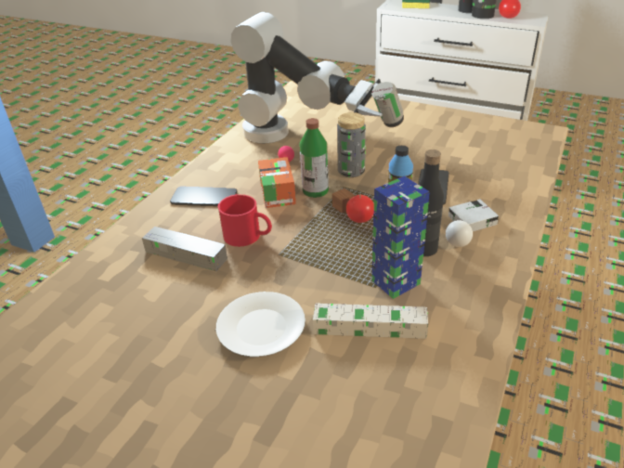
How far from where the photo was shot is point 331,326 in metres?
1.030

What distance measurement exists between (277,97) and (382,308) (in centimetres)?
77.8

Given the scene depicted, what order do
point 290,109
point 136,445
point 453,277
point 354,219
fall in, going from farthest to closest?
point 290,109 → point 354,219 → point 453,277 → point 136,445

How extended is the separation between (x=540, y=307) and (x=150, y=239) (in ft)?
4.714

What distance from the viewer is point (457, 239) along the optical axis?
3.915 feet

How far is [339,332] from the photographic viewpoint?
1038 mm

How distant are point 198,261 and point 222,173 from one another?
14.60 inches

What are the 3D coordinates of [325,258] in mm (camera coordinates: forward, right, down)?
(1215, 28, 52)

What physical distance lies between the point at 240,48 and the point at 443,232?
695 mm

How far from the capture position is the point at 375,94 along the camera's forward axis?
1.408 meters

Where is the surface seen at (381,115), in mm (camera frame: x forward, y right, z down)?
(1443, 173, -296)

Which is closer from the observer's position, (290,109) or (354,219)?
(354,219)

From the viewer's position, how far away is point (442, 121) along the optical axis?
1698 mm

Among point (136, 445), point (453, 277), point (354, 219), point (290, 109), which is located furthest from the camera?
point (290, 109)

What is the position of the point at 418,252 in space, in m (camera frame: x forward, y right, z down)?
(1.078, 0.200, 0.034)

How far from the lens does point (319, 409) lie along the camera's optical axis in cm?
92.1

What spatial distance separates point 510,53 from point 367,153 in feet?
3.369

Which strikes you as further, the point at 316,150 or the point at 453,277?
the point at 316,150

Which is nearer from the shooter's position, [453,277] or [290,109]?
[453,277]

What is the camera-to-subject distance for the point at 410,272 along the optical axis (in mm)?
1098

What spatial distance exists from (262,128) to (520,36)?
3.848 feet

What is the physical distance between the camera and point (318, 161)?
134.0 centimetres

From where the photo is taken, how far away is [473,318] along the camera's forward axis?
1058mm
